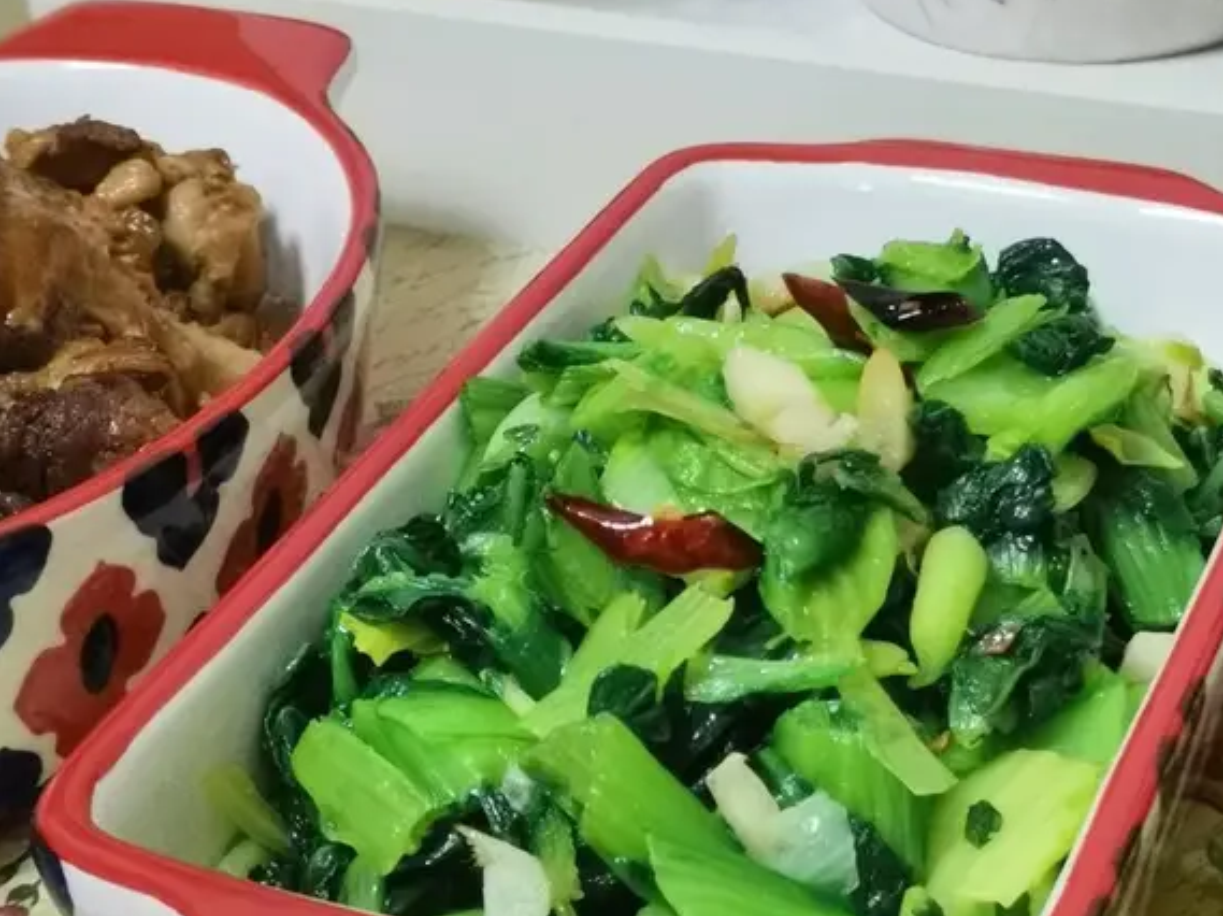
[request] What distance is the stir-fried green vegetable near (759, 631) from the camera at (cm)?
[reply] 45.8 centimeters
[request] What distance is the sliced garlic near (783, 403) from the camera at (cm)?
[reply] 48.6 centimeters
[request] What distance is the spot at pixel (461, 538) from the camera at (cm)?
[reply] 47.6 centimeters
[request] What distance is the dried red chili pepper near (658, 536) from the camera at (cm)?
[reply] 46.3 centimeters
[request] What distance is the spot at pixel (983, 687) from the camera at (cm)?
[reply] 44.2 centimeters
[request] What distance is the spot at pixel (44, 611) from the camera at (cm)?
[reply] 45.5 centimeters
